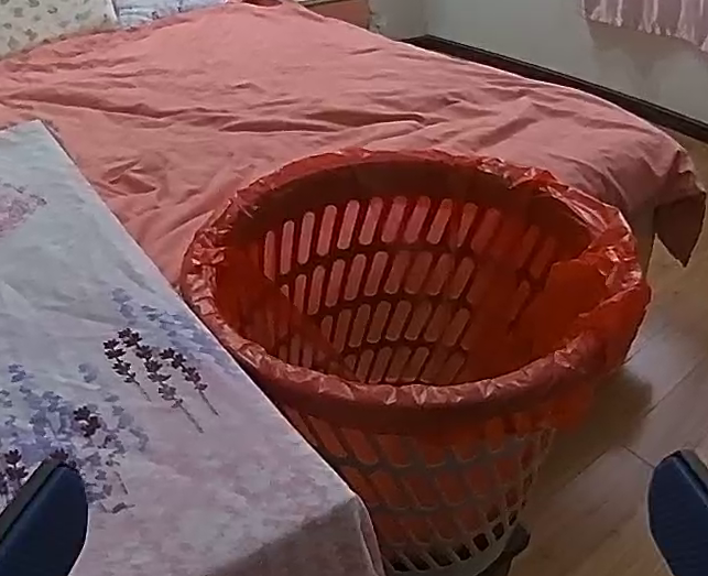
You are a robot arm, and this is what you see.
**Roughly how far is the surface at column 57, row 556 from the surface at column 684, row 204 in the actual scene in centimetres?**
141 cm

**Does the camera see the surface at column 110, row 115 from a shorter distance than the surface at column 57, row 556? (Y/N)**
N

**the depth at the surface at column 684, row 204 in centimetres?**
128 cm

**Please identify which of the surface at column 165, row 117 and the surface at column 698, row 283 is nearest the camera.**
the surface at column 165, row 117

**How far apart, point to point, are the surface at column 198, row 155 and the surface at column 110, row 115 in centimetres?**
39 cm

